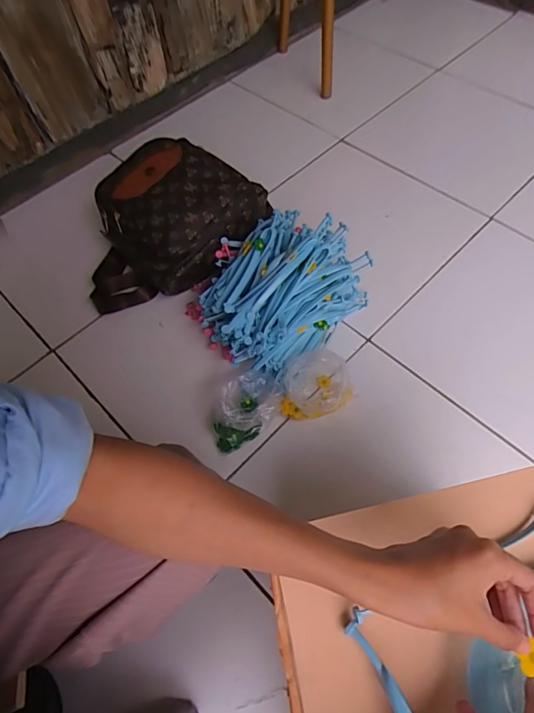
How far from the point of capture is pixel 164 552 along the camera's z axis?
0.943ft

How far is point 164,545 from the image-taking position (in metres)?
0.284

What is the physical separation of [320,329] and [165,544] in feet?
1.544

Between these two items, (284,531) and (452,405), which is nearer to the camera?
(284,531)

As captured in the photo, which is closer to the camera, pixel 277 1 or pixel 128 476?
pixel 128 476

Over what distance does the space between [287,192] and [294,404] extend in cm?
51.4

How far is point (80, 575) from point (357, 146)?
1000 millimetres

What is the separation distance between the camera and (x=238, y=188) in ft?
2.447

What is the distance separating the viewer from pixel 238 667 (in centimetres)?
52.7

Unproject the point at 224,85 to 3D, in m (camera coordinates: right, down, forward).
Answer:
(-0.104, -0.675, 1.082)

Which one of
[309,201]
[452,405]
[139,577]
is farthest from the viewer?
[309,201]

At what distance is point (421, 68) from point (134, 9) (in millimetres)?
678

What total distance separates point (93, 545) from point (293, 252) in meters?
0.459

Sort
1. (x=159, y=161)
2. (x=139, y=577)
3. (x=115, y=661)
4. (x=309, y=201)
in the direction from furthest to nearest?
(x=309, y=201)
(x=159, y=161)
(x=115, y=661)
(x=139, y=577)

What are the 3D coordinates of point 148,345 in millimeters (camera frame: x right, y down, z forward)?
(-213, -20, 786)

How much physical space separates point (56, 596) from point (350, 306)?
544 mm

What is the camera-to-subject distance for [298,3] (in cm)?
114.8

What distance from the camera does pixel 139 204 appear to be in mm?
728

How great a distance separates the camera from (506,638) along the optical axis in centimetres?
28.0

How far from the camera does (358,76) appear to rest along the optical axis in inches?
41.39

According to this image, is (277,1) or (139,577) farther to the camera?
(277,1)

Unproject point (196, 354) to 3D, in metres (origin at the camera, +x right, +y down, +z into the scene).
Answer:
(-0.127, -0.005, 0.791)

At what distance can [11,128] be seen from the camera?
856mm
